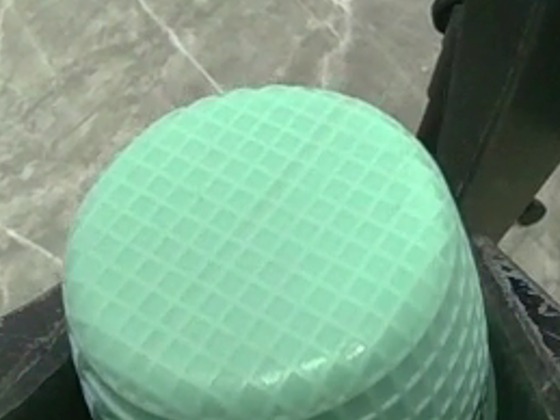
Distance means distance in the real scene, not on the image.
The straight-line distance between the point at <403, 340> and the point at <543, 377> is 18 millimeters.
Relative to the camera, the point at <122, 369> sits at a depth of 84 millimeters.
The scene depth at the point at <543, 377> is 92 millimeters.
Of the point at <401, 92> and the point at <273, 299>, the one nearer the lens is the point at <273, 299>.
From where the picture was taken, the point at <403, 340> is about 83 millimeters away.
The distance from the camera to the point at <550, 226> comes out to 521 millimeters.
The point at <310, 35> appears at a camera distance of 594 millimeters.
